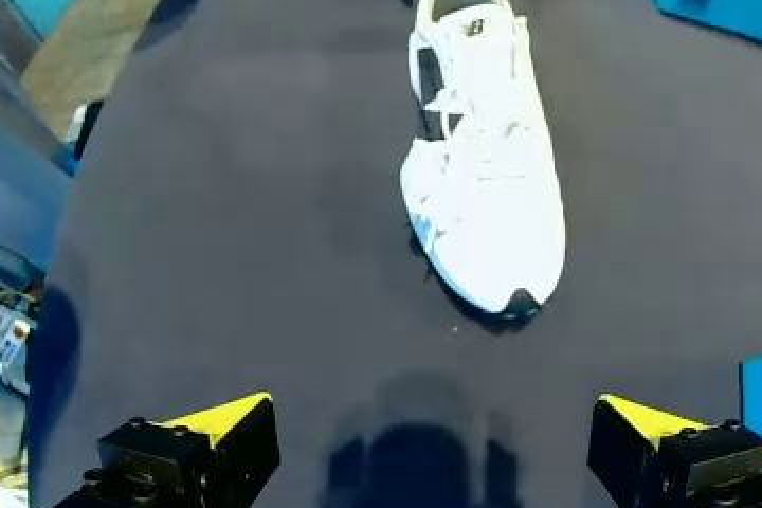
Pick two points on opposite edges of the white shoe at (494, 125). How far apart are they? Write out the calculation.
Actual size ≈ 9.1 cm
Endpoints: (413, 142), (542, 116)
Size in the image = √((542 - 413)² + (142 - 116)²) = 132 px
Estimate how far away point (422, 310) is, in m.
0.32
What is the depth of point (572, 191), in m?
0.35
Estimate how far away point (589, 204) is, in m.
0.35
